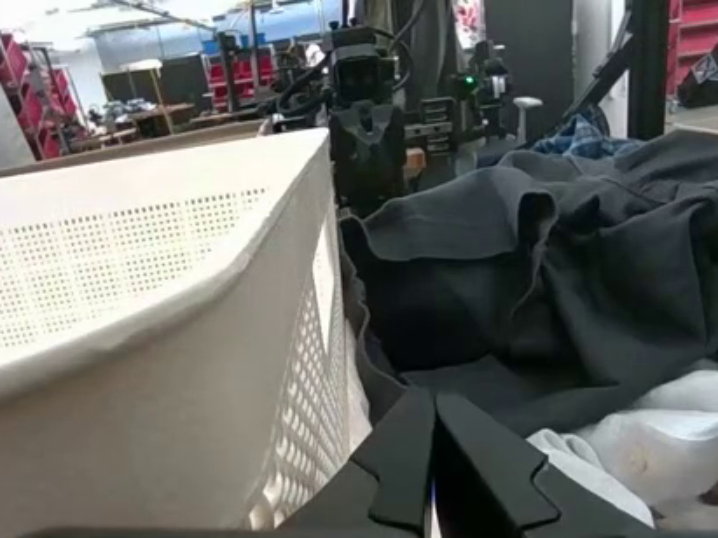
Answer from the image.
Prompt: To reach the basket near 84,360 in this image, which way should the dark grey garment near 552,278 go vertically?
Response: down

Prompt: In comparison with the dark grey garment near 552,278, is the basket near 84,360 positioned left or right in the photo?
Response: left

Prompt: If the gripper moves 300 mm forward, will its fingertips undershoot the dark grey garment near 552,278?
Response: no

Prompt: Camera-relative depth: does the basket near 84,360 move closer or farther to get to the dark grey garment near 552,278?
Response: farther

